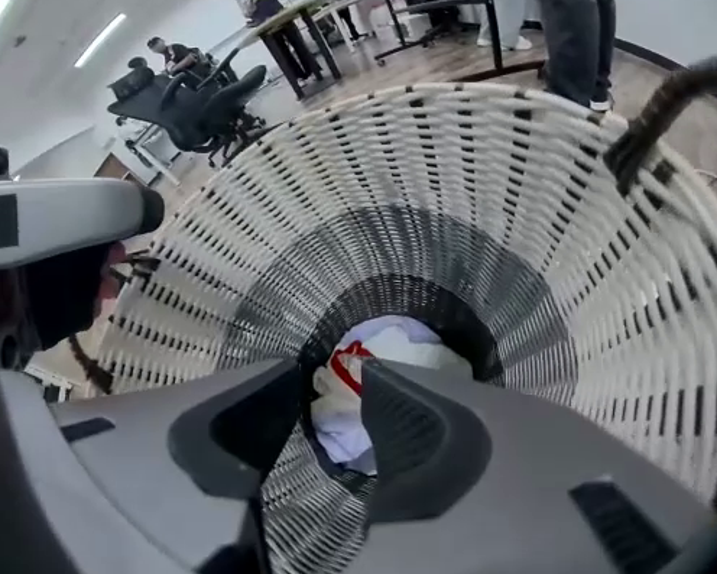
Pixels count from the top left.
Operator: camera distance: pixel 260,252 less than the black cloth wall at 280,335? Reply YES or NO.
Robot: Can't see any black cloth wall
Operator: Let me know whether the garment at 393,347 is farther from the camera than 69 cm. Reply YES or NO.
Robot: NO
Operator: What's the range from the camera to pixel 438,77?
Robot: 86.3 cm
